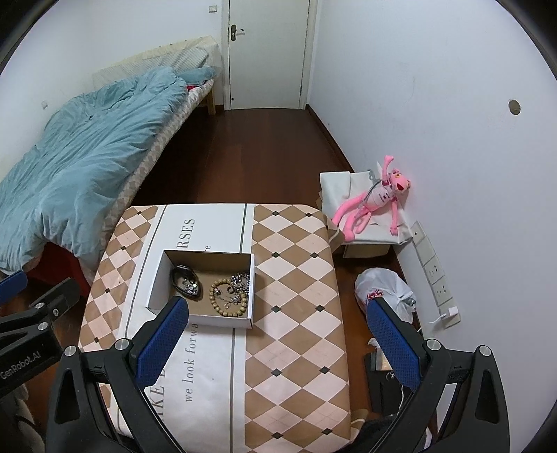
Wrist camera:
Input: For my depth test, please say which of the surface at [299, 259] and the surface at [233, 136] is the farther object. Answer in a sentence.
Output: The more distant is the surface at [233, 136].
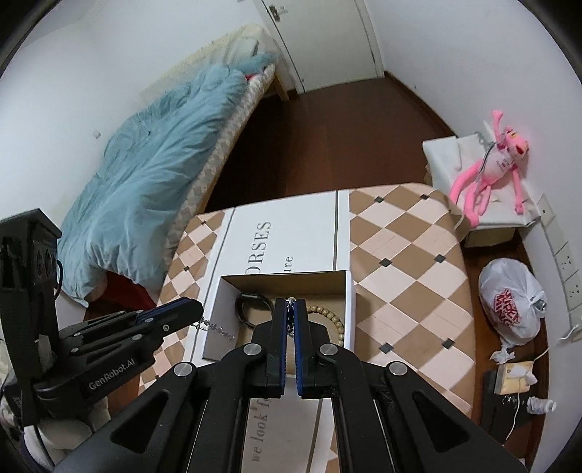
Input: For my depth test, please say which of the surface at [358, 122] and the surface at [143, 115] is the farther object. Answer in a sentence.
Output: The more distant is the surface at [143, 115].
